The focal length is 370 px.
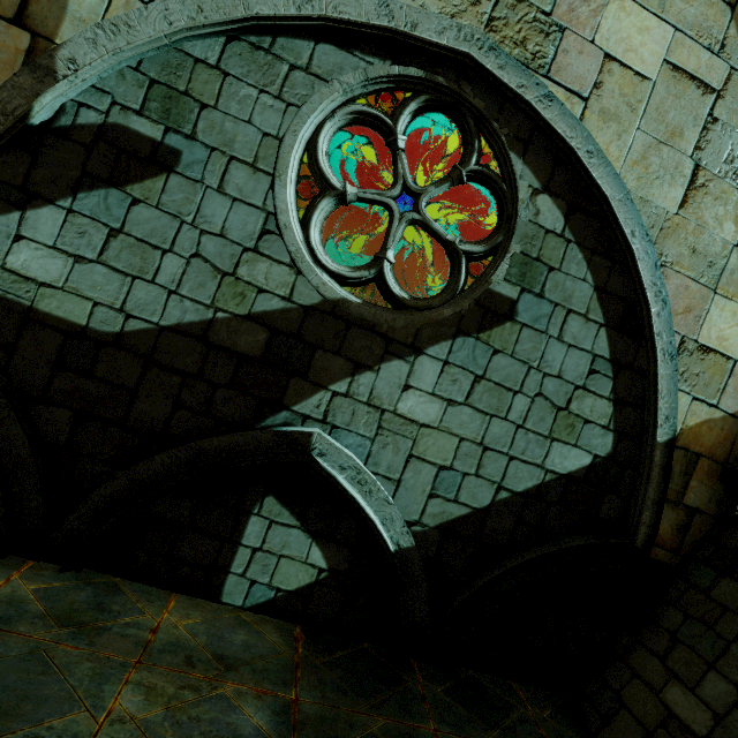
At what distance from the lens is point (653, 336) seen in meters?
4.72

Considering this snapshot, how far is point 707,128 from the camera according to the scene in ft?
15.5

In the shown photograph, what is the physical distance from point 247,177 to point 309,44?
1612 millimetres

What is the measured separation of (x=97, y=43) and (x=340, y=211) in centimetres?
666

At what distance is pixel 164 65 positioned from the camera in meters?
3.85

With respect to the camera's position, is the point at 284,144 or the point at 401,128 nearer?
the point at 284,144

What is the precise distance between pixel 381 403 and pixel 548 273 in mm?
2626

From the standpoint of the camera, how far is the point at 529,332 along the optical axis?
4.59 meters

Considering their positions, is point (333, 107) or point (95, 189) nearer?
point (95, 189)

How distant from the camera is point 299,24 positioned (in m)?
3.96

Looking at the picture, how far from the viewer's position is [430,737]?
137 inches

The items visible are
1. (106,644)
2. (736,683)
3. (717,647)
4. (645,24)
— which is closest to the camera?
(106,644)

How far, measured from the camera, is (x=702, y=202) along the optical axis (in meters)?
4.76

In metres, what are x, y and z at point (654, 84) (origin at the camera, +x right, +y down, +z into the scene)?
(3.54, -3.53, 4.58)

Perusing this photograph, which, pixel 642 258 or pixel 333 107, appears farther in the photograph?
pixel 642 258

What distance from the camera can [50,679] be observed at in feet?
9.07

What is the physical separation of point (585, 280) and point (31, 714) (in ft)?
21.3

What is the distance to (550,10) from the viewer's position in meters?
4.34

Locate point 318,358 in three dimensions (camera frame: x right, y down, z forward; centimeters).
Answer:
(-58, -13, 424)

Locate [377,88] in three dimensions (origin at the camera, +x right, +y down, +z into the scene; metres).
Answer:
(0.10, -3.24, 4.25)

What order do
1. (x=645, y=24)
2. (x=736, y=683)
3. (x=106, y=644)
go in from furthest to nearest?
(x=645, y=24)
(x=736, y=683)
(x=106, y=644)

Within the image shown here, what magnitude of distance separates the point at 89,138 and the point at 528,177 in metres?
4.85

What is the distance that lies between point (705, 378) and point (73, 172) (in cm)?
788
